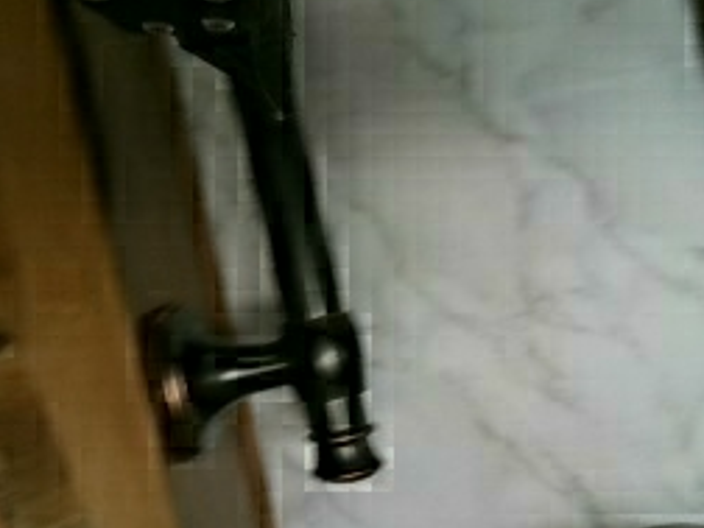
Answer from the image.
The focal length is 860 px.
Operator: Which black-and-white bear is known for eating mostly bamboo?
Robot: The giant panda
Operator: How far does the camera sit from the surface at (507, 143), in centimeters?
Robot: Approx. 35.7cm.
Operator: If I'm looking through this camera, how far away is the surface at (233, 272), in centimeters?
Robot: Approx. 36.7cm.
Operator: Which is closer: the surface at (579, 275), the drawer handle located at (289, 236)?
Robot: The drawer handle located at (289, 236).
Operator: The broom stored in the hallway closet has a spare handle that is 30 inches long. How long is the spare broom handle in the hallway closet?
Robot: 30 inches
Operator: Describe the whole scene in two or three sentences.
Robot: A dark, glossy metal bar with a flared end is fixed by a round post to a wooden front on the left. Behind it, a whitish surface with grey marble-like veins fills most of the view. The image is blurry, and part of a black object shows at the top left.
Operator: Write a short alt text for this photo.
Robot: A dark metal bar handle on a wooden front, seen against a pale marbled surface.
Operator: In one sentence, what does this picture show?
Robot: It shows a close-up of a dark metal handle mounted on wood, with a pale veined surface beyond it.
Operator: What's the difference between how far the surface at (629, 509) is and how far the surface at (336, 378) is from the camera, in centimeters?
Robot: Approx. 7.8cm.
